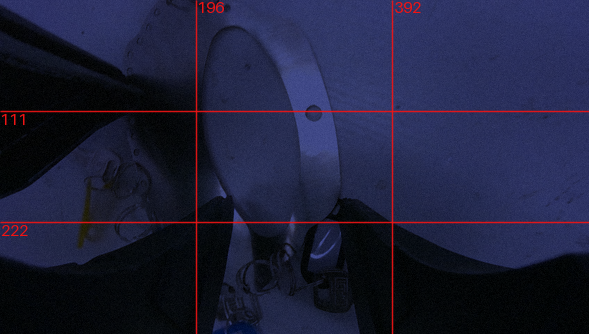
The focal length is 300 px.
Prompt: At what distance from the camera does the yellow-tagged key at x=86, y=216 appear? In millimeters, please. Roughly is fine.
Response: ~191 mm.

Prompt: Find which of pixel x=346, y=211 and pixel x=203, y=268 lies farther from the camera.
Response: Pixel x=346, y=211.

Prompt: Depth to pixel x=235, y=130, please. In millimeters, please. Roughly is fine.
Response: ~166 mm.

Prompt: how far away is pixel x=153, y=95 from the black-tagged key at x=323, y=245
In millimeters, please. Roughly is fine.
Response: ~130 mm.

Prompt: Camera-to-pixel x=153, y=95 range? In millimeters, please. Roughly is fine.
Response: ~177 mm.

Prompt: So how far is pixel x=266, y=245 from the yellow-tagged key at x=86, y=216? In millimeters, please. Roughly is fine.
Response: ~121 mm.

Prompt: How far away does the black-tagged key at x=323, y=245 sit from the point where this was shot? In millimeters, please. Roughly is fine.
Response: ~158 mm.

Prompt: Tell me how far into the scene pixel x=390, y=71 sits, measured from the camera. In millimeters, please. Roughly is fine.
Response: ~147 mm.

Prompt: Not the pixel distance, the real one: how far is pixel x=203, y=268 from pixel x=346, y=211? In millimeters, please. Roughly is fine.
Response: ~68 mm.

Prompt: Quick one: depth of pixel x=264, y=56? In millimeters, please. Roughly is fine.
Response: ~161 mm.

